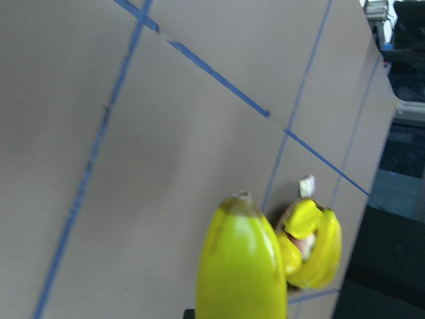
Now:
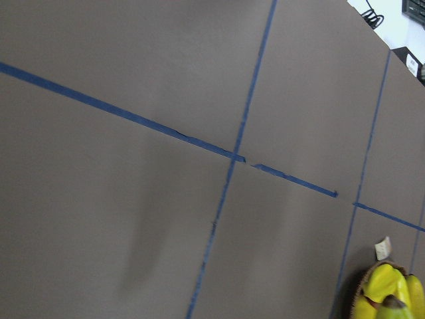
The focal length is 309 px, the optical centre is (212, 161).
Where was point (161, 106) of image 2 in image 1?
out of view
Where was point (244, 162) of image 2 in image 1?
[157, 32]
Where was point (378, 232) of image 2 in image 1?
[304, 168]
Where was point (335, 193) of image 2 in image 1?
[267, 112]
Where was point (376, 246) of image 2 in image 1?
[301, 182]
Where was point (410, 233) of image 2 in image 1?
[332, 176]
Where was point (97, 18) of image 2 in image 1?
out of view
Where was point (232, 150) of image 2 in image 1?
[140, 7]
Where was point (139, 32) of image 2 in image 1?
out of view
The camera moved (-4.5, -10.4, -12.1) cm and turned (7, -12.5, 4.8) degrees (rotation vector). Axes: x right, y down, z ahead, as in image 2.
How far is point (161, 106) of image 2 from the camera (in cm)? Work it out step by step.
Match in image 1: out of view, so can't triangulate
Estimated depth ~ 40.9 cm
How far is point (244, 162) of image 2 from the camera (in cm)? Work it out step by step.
Match in image 1: (157, 32)
Lens distortion: small
Without the rotation = (157, 32) rotated by (-7, 12.5, -4.8) degrees = (217, 78)
Disparity in y = 78 - 162 = -84 px
Pixels from centre = 78 - 161 = -83 px
Depth = (focal length * move down - pixels from centre * move ahead) / disparity = (309 * (-10.4) - (-83) * (-12.1)) / (-84) = (-3213.6 - 1004.3) / (-84) = -4217.9 / (-84) = 50.2 cm
